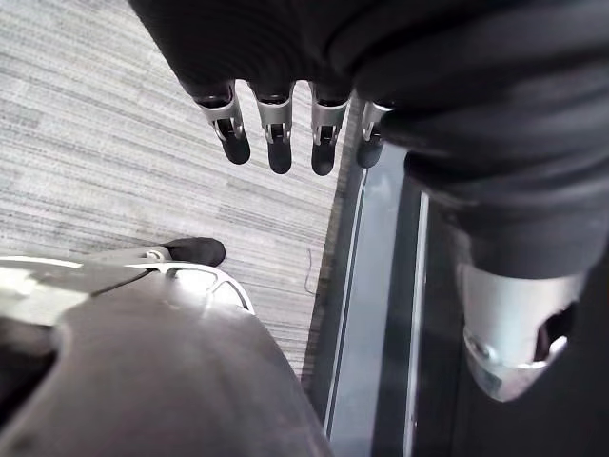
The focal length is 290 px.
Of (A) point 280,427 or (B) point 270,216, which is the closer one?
(A) point 280,427

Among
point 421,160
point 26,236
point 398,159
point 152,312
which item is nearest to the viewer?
point 421,160

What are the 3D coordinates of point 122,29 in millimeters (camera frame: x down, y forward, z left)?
(-393, 541, 358)

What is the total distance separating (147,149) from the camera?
0.540 meters

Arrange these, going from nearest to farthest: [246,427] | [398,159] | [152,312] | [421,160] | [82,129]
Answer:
1. [421,160]
2. [246,427]
3. [152,312]
4. [82,129]
5. [398,159]

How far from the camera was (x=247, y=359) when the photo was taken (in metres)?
0.145

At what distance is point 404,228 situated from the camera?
2.038 feet

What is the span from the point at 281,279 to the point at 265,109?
0.516m

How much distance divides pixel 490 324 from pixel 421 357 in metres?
0.590

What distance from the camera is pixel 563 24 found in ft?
0.138

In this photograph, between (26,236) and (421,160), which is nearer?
(421,160)

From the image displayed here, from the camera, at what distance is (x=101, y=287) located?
0.195 metres

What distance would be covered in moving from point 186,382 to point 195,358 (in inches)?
0.64

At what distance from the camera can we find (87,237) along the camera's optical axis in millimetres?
489

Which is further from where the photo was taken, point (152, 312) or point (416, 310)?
point (416, 310)

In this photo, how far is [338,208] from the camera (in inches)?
27.95

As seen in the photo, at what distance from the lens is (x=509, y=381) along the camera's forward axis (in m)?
0.091

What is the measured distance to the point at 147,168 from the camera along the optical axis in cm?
53.6

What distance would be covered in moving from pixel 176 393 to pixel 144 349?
32 millimetres

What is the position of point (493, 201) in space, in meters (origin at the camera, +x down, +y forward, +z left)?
(-0.008, 0.063, -0.039)

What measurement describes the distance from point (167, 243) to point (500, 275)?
56.4 cm

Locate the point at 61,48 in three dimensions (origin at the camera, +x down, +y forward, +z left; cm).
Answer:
(-33.0, 49.6, 43.8)

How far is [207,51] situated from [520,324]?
0.112 metres
